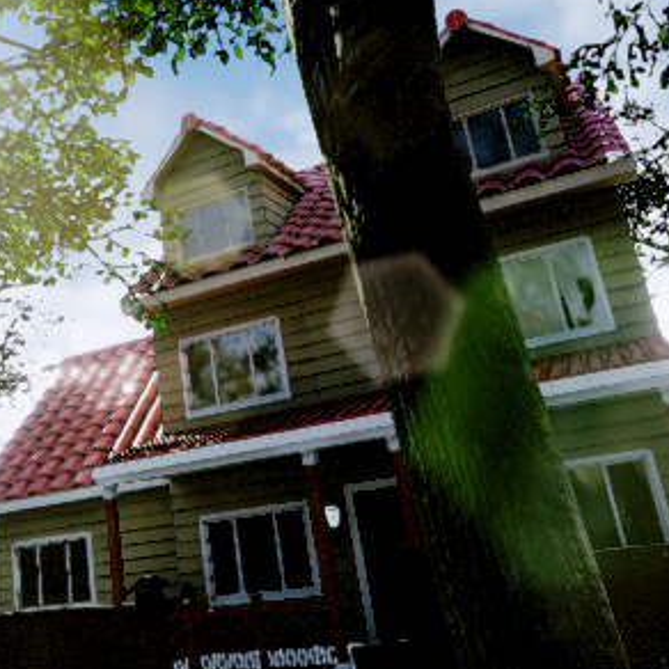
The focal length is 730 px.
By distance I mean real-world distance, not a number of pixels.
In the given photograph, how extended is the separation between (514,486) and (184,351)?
10.9m

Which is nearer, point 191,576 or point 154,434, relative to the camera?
point 191,576

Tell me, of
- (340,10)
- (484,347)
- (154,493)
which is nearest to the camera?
(340,10)

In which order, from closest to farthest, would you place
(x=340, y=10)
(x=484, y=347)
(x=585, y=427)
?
(x=340, y=10)
(x=484, y=347)
(x=585, y=427)

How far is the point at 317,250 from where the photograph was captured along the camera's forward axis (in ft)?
38.3

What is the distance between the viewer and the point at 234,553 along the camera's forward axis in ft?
40.2

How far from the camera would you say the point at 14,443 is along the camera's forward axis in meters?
16.1

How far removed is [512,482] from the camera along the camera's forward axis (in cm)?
249

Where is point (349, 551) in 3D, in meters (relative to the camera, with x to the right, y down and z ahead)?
(0.19, 3.21, 11.50)

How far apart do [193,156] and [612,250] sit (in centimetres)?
738

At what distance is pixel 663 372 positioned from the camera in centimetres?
835

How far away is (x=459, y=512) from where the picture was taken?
2506mm

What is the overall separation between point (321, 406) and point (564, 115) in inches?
263

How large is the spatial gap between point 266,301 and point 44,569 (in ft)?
23.9

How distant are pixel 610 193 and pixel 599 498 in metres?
4.23

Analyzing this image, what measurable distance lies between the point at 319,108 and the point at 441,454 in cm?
138

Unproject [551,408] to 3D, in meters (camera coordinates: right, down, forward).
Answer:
(2.75, 0.90, 9.76)

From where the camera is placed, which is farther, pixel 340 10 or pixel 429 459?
pixel 429 459

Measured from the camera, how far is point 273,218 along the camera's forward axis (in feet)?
42.4

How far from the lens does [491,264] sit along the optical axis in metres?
2.77

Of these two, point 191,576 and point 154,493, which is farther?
point 154,493

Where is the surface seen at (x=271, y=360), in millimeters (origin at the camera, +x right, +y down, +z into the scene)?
(-1080, 395, 12353)

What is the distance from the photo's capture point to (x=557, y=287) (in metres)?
10.8
